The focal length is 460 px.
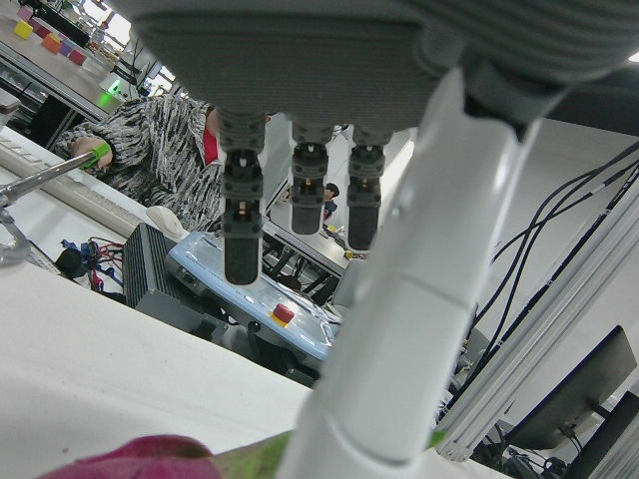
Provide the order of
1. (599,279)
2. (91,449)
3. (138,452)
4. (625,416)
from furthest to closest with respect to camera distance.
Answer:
(625,416) → (599,279) → (91,449) → (138,452)

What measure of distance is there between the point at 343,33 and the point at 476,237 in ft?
0.131

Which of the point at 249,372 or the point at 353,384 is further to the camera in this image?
the point at 249,372

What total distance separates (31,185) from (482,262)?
24.33 inches

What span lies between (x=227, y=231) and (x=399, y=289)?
12.8 centimetres

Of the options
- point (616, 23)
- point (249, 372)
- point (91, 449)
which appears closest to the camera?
point (616, 23)

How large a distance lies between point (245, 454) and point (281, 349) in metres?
0.493

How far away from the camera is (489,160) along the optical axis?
0.070m

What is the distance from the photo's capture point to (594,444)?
1.081 meters

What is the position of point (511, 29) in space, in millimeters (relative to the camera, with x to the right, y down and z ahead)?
(25, -28, 61)

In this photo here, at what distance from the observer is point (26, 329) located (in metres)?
0.317

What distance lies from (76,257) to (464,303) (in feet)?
1.980

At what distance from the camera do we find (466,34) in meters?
0.064

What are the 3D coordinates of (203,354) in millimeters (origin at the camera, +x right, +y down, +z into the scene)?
(-115, 114, 449)

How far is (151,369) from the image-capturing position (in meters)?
0.373

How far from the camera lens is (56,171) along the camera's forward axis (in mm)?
694

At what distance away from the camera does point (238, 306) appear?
0.609 m

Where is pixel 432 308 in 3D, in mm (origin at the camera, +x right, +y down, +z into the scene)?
(16, 11, 68)

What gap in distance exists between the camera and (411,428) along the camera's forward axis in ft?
0.220

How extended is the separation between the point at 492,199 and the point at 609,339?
3.290 ft

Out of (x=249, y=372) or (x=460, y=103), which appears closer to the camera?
(x=460, y=103)

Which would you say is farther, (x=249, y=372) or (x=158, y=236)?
(x=158, y=236)

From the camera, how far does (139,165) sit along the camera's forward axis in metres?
1.418
